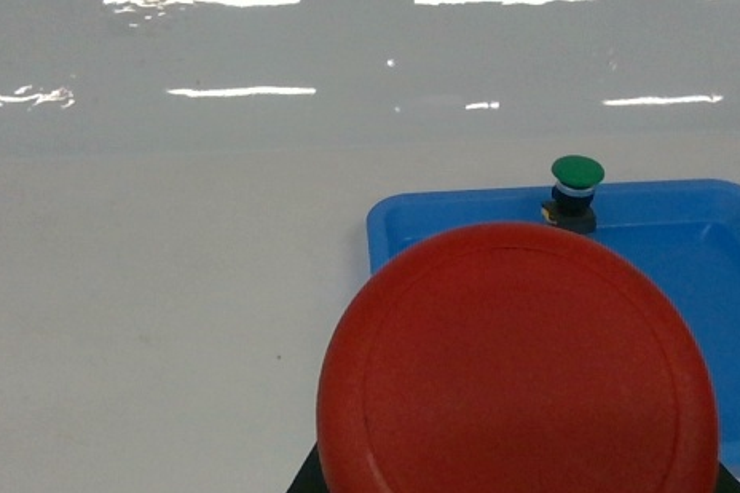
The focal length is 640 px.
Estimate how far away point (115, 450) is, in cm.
35.8
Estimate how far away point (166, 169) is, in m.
0.599
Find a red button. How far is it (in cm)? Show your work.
Pixel: (519, 433)
Endpoints: (318, 404), (713, 404)
Size in pixels = 713 - 318 = 395 px
Physical size ~ 3.8 cm
Depth = focal length * physical size / size in pixels = 640 * 3.8 / 395 = 6.2 cm
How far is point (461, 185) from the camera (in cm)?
59.0
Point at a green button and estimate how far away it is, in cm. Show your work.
Pixel: (576, 171)
Endpoints: (552, 172), (603, 172)
Size in pixels = 603 - 552 = 51 px
Physical size ~ 3.8 cm
Depth = focal length * physical size / size in pixels = 640 * 3.8 / 51 = 47.7 cm
